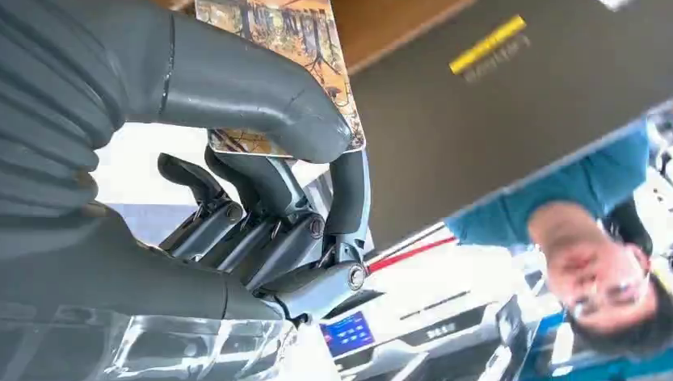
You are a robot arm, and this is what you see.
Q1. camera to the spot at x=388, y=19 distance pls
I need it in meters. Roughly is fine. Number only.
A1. 0.24

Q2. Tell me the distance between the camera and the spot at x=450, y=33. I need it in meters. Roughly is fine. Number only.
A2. 0.36

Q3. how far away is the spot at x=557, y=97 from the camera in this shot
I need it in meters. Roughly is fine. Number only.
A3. 0.31

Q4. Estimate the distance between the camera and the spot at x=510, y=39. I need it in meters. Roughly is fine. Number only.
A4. 0.34

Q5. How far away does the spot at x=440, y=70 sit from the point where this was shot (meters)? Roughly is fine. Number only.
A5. 0.36

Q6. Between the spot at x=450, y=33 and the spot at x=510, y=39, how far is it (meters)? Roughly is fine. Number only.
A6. 0.06

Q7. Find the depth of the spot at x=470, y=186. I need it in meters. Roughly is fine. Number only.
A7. 0.32

